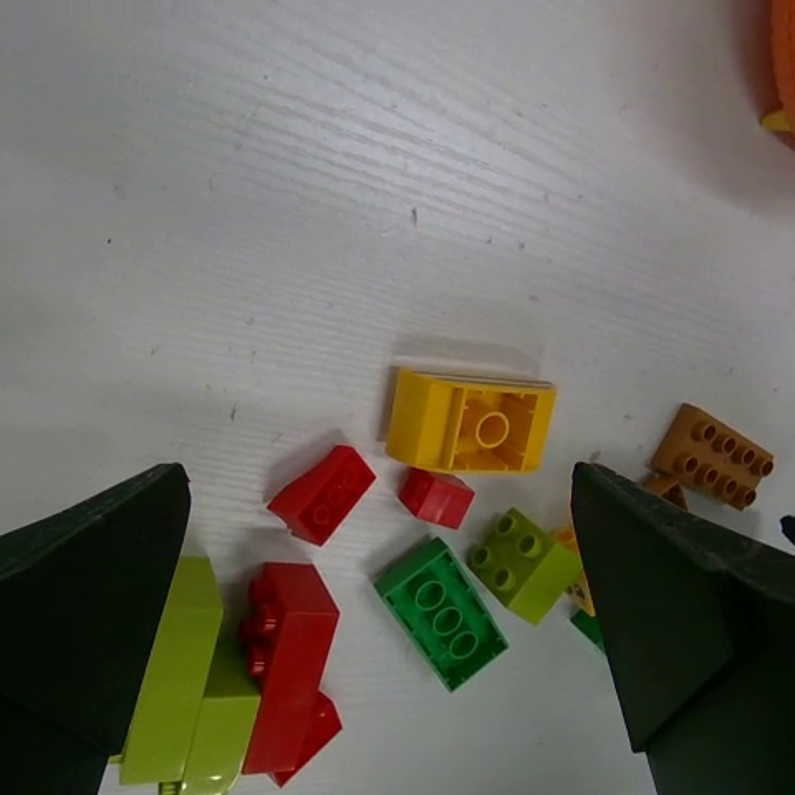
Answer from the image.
1. If the brown lego located at (703, 451) slid into the green brick located at (426, 588), which way would the green brick located at (426, 588) get knocked from the camera's view, left or right? Return JSON.
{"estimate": "left"}
2. If a cloth is pulled across the picture starting from the left edge, which gets covered first: the green brick located at (426, 588) or the brown lego located at (703, 451)? Return JSON.
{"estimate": "the green brick"}
